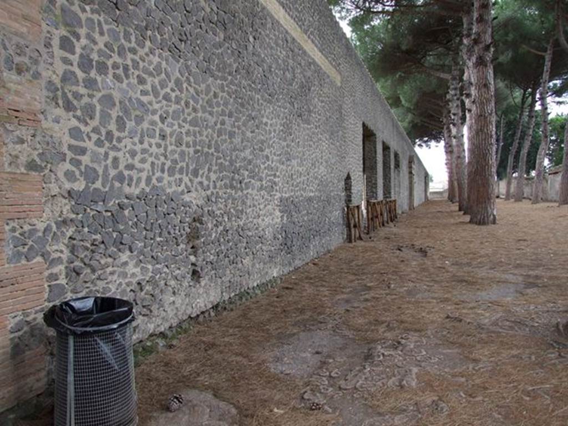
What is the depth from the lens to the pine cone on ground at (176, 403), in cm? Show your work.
Edges: (174, 394), (174, 411)
True size across the view ≈ 11.1 cm
Size in the image = 411 - 394 = 17 px
Focal length ≈ 430 px
Distance from the camera = focal length * true size / size in the image = 430 * 11.1 / 17 = 280.8 cm
